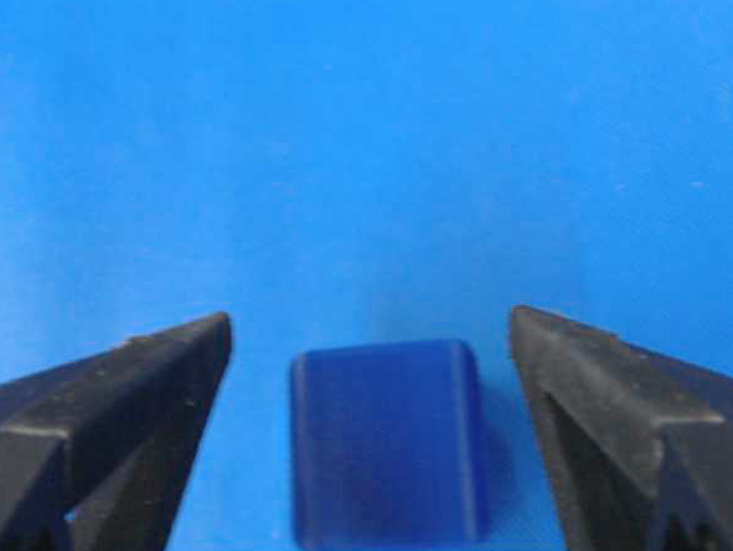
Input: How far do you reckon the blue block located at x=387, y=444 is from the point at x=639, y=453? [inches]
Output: approx 2.4 inches
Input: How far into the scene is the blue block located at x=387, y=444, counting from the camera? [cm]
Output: The camera is 14.9 centimetres from the blue block located at x=387, y=444.
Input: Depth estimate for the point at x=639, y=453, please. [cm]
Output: The depth is 9.6 centimetres.
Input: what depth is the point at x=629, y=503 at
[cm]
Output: Roughly 12.0 centimetres.
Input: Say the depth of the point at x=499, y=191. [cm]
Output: Somewhere near 21.7 centimetres.
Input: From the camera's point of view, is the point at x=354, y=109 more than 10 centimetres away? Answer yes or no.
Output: yes
